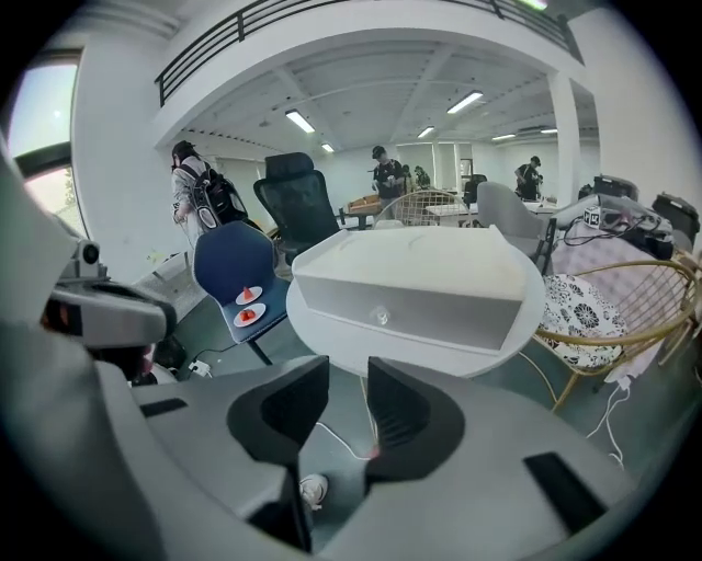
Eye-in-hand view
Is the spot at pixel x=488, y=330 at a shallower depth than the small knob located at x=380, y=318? Yes.
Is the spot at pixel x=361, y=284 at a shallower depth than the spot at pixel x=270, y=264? Yes.
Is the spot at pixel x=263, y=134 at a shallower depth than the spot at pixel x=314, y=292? No.
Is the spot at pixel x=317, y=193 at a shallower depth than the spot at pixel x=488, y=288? No.
